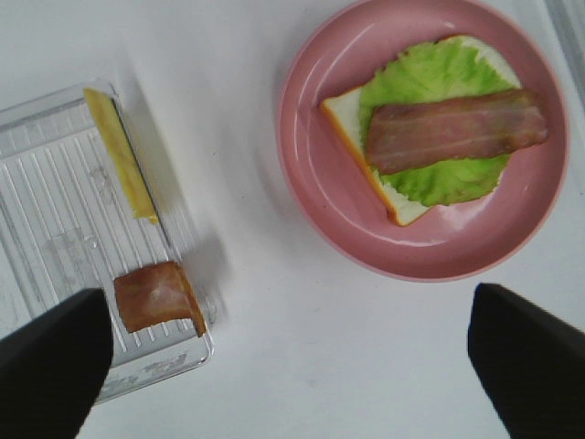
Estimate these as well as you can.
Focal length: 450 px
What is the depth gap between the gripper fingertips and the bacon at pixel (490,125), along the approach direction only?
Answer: Roughly 21.2 cm ahead of the tips.
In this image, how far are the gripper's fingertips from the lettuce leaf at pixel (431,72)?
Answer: Estimated at 25.5 cm.
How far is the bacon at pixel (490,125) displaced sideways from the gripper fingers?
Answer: About 14.3 cm to the right.
